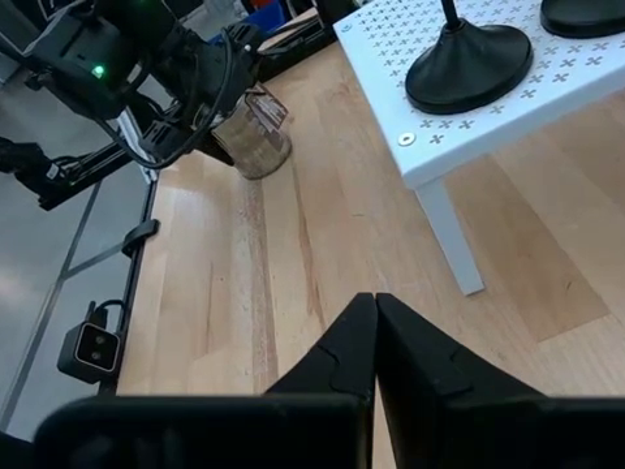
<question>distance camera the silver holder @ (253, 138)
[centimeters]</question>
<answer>49.9</answer>
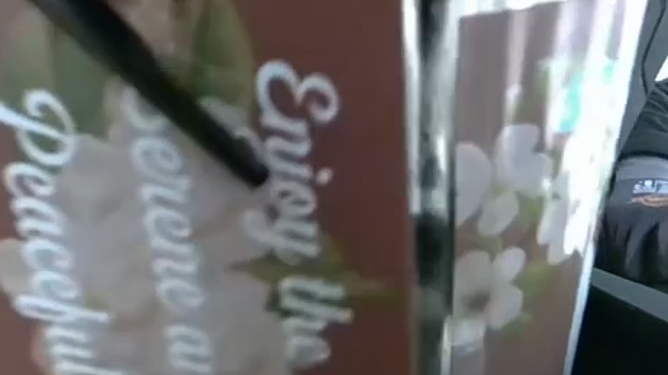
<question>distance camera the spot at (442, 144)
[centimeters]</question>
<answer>5.0</answer>
